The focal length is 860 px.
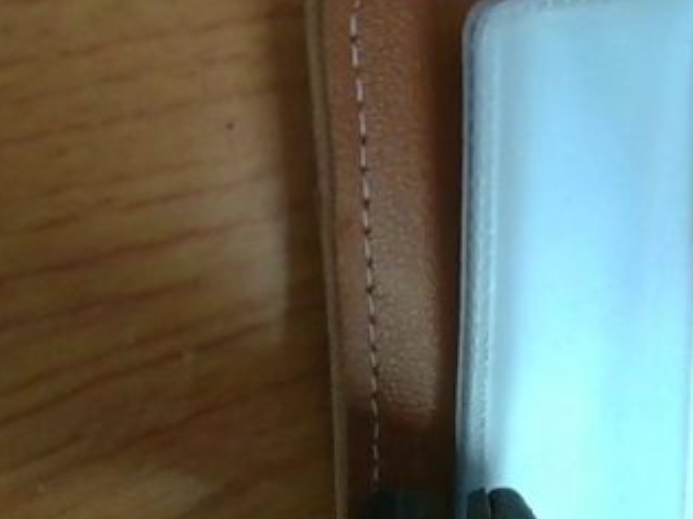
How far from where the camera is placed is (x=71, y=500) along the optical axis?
0.083 metres

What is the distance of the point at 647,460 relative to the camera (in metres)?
0.101

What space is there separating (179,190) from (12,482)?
3.0 centimetres

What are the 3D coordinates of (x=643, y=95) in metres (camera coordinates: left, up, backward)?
(-0.030, 0.017, -0.085)

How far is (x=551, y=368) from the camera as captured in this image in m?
0.092

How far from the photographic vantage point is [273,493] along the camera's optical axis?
0.302 feet

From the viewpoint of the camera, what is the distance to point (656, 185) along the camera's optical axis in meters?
0.089

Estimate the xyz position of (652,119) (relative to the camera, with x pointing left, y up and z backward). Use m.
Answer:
(-0.032, 0.014, -0.086)

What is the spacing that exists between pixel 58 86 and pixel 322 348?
0.118 ft

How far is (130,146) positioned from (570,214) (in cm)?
4.3

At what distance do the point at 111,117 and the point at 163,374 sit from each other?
25 mm

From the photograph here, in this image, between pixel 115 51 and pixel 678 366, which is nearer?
pixel 115 51

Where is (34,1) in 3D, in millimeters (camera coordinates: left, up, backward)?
(24, 20, -69)

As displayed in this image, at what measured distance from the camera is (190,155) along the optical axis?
0.255 ft

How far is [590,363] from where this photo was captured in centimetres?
9.4

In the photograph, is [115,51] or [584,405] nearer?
[115,51]

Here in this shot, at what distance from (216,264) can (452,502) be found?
3.9cm

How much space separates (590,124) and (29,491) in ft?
0.207

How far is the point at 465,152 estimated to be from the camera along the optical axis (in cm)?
8.3

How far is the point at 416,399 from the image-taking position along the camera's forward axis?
9.2 cm
